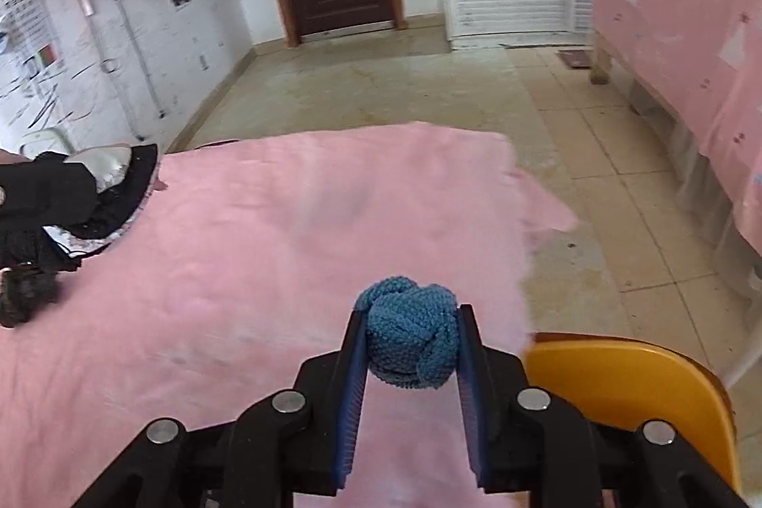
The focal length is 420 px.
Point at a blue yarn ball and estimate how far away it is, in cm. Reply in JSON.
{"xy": [412, 325], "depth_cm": 11.0}
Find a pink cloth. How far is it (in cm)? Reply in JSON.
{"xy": [243, 267], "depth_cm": 21.2}
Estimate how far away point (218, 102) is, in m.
2.343
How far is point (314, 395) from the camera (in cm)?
8.1
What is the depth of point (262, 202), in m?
0.249
